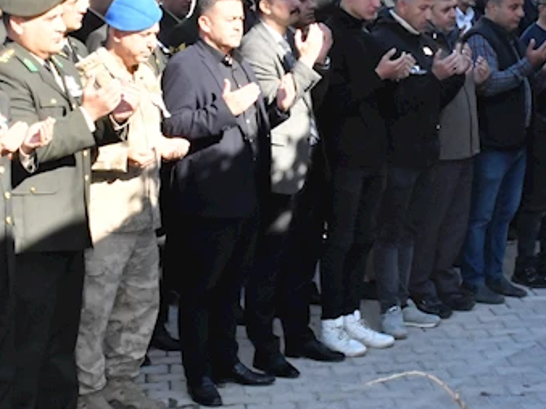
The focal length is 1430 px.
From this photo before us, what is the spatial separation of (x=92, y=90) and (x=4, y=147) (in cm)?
66

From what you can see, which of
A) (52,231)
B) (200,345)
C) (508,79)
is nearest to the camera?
(52,231)

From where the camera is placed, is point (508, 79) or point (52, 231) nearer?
point (52, 231)

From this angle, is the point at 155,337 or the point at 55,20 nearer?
the point at 55,20

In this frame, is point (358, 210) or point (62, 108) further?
point (358, 210)

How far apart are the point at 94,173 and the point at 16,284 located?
80cm

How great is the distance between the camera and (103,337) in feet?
23.2

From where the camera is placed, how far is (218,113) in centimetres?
700

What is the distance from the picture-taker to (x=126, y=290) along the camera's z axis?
7.01 m

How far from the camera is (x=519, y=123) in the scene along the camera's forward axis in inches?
363

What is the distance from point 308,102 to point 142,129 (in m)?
1.35

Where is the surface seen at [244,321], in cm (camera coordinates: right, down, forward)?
(-17, 70, 867)

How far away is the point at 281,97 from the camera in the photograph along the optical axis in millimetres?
7524

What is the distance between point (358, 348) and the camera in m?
8.26

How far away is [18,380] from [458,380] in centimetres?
258

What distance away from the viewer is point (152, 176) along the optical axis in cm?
691

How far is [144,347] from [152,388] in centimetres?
62

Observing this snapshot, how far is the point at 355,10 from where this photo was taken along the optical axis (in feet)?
26.8

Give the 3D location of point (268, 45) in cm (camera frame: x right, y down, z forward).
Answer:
(-3, -85, 768)

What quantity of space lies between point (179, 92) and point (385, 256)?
83.1 inches

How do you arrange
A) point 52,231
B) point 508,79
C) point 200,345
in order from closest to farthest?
point 52,231 < point 200,345 < point 508,79

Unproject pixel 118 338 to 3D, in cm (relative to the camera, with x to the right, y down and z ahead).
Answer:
(-75, 66, 709)

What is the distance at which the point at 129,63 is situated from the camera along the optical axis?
6.83 m
